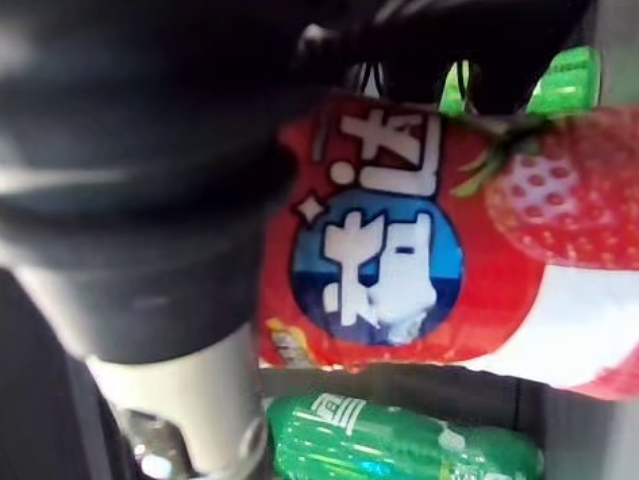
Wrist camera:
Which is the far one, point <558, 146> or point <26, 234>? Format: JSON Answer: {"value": "point <558, 146>"}
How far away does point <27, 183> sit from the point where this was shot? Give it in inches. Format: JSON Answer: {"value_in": 2.0}
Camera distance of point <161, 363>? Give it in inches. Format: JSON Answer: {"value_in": 2.7}
